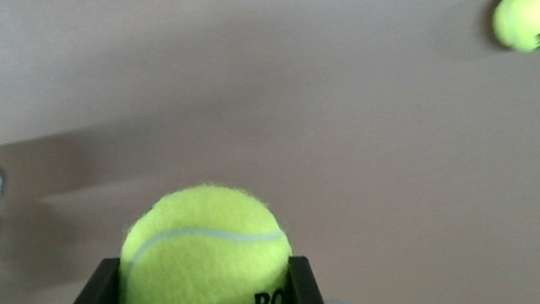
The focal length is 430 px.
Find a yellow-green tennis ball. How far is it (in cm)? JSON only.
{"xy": [204, 260], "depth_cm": 13.0}
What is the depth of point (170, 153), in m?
0.540
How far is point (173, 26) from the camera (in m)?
0.494
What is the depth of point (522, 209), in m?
0.508
